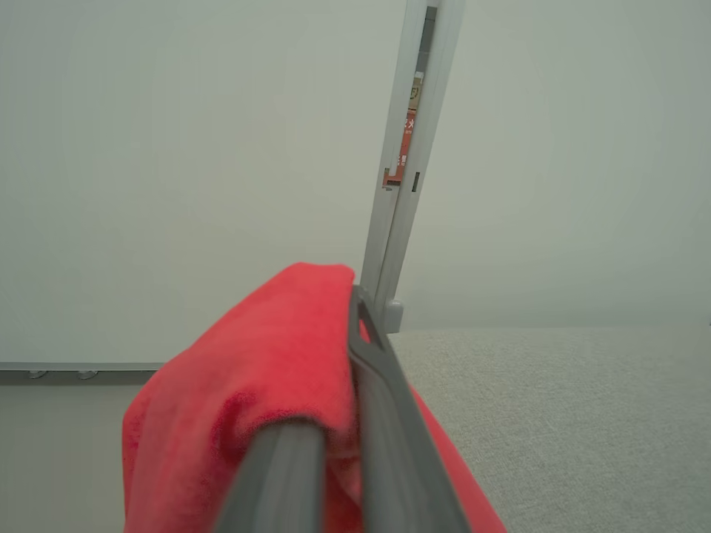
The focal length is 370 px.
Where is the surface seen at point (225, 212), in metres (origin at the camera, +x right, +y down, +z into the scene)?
(-0.207, -0.085, 0.565)

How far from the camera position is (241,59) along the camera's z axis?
18.64 inches

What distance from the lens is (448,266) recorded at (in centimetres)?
70.0

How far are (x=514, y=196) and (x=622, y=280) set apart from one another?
356 millimetres

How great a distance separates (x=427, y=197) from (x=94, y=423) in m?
0.711

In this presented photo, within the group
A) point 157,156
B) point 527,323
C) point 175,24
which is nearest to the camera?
point 175,24

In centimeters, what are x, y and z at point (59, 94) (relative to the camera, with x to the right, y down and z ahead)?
(-38.9, -22.7, 43.7)

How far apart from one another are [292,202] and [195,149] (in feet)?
0.536

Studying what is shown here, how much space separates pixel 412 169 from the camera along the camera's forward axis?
23.88 inches

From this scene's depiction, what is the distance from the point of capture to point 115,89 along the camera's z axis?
45.2 centimetres

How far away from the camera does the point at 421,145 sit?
0.590m

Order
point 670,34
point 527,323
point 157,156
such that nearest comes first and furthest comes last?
1. point 157,156
2. point 670,34
3. point 527,323

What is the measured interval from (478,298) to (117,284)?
26.34 inches

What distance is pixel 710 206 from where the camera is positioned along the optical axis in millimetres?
751

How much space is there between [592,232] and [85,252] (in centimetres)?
90.7

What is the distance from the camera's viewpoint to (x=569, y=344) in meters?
0.459

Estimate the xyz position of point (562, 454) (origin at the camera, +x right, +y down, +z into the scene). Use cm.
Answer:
(16.9, 15.4, 30.3)

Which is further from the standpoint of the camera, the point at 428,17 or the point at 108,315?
the point at 108,315

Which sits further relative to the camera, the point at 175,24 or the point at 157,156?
the point at 157,156

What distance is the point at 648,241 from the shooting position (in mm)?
763

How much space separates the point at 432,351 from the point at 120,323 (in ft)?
1.772

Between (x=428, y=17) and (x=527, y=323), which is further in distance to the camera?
(x=527, y=323)

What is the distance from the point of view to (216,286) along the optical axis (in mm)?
619
